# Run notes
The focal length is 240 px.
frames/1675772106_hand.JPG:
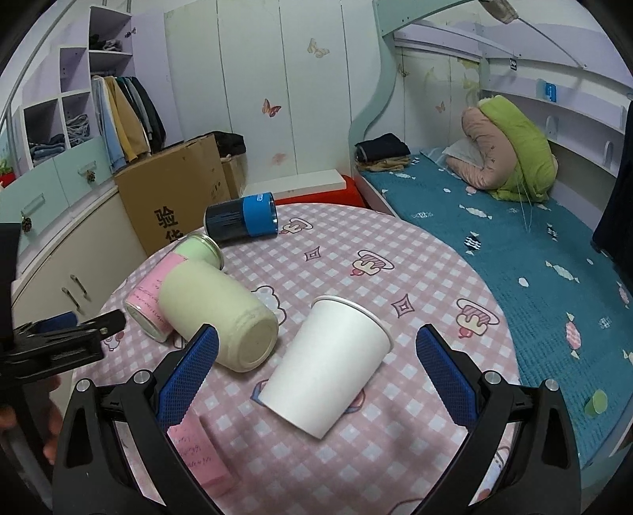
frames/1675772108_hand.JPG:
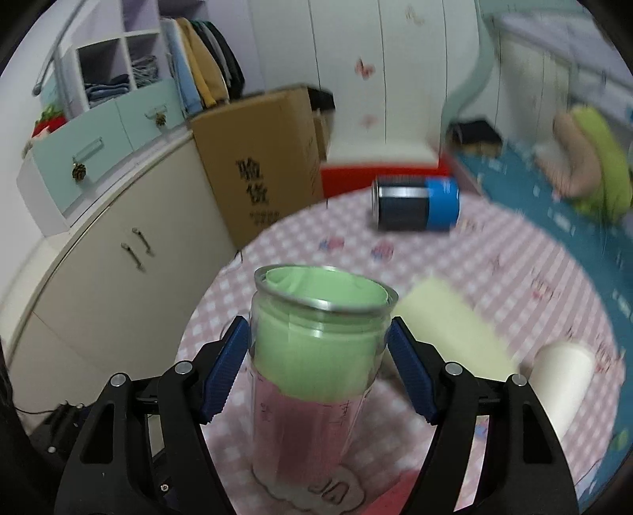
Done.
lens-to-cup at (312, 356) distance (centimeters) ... 9
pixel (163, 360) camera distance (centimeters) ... 71
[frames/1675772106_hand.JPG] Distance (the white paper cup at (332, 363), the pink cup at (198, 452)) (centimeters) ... 12
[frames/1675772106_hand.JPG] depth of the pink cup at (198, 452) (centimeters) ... 11
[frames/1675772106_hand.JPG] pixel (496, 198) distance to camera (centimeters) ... 102
